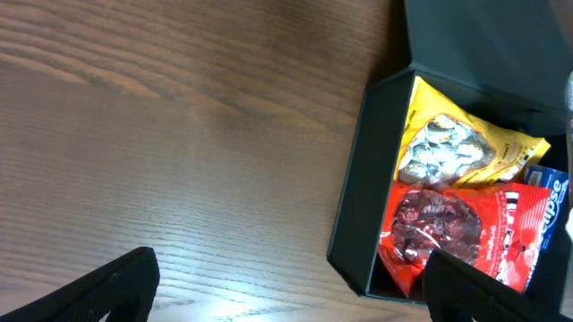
<question>In normalised coordinates running from -1 at the left edge to +1 at the right edge, is the small blue packet @ (542, 177)'s horizontal coordinate negative or positive?</question>
<answer>Positive</answer>
<question>Does the small blue packet @ (542, 177) lie within pixel columns width / 2 to width?</question>
<answer>Yes</answer>
